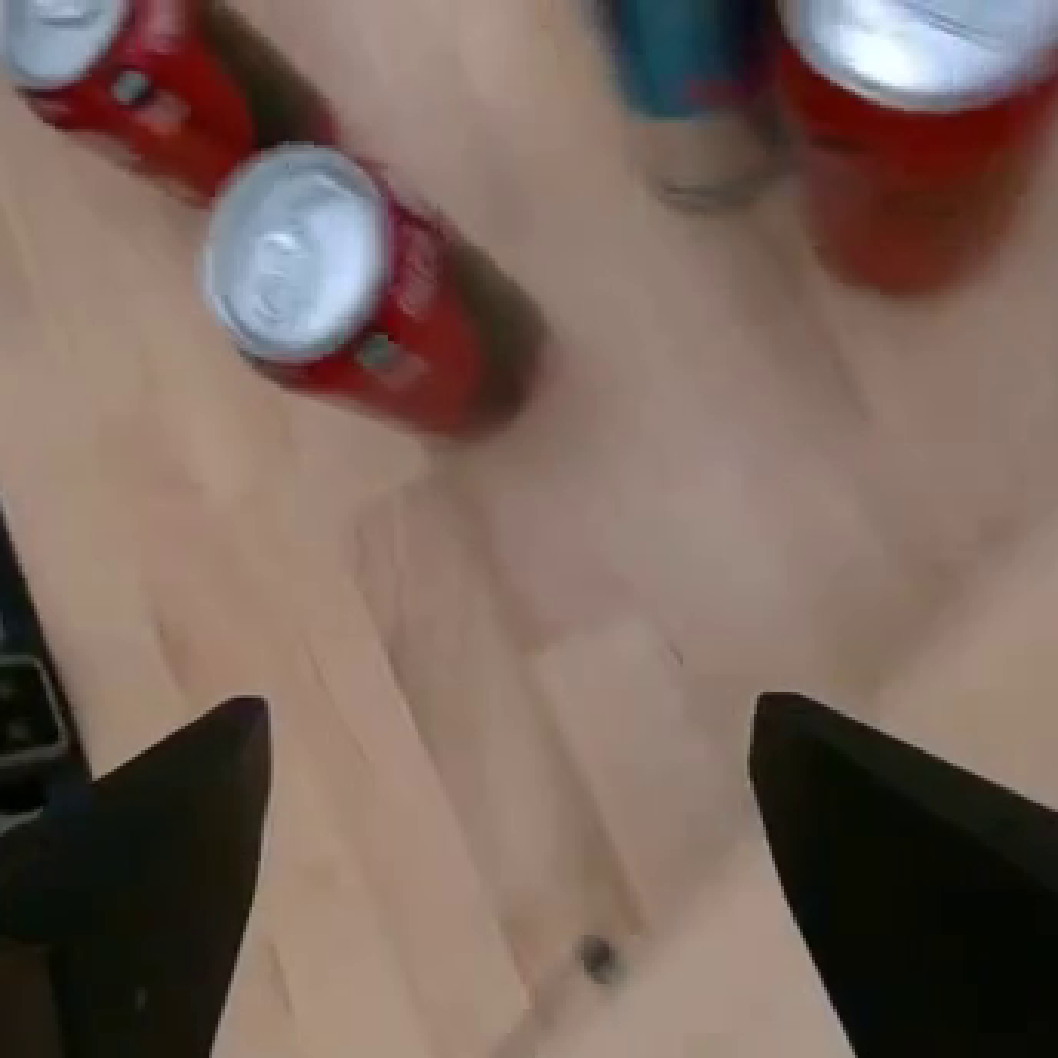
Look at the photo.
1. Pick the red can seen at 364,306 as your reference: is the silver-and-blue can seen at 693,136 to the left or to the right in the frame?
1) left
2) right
2) right
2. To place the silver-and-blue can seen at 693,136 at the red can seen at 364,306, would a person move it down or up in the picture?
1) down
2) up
1) down
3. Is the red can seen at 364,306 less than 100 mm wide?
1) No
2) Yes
2) Yes
